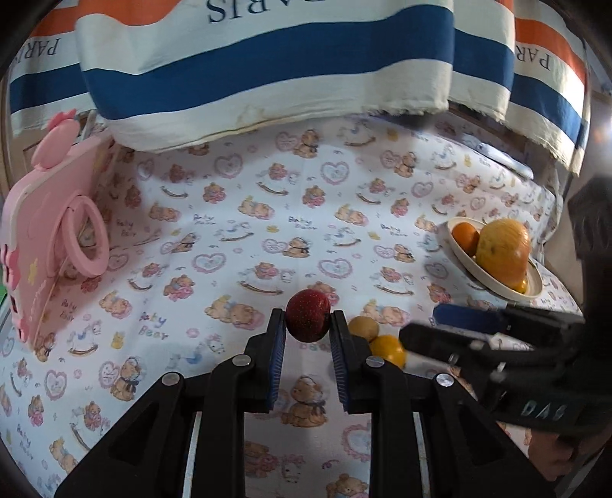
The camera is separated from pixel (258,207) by 30.5 centimeters.
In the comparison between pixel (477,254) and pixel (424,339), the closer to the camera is pixel (424,339).
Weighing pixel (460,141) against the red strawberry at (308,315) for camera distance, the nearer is the red strawberry at (308,315).
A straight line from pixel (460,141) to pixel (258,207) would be 38.2 centimeters long.
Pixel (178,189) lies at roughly 26.3 centimeters from the camera.
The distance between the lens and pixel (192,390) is 6.6 centimeters.
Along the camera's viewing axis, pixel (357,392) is 6.9 centimeters out.
